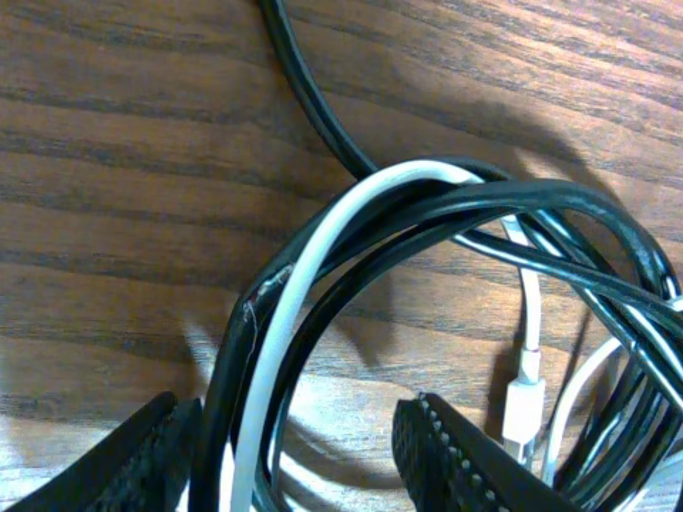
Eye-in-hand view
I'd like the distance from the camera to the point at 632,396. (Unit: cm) Approximately 12.6 cm.
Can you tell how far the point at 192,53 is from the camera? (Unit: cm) Approximately 8.2 cm.
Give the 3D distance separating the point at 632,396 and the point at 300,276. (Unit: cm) Approximately 10.1 cm.
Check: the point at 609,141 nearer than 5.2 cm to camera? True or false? False.
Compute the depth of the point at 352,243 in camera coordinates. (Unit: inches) Approximately 3.5 in.
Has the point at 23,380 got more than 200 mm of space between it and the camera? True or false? False.
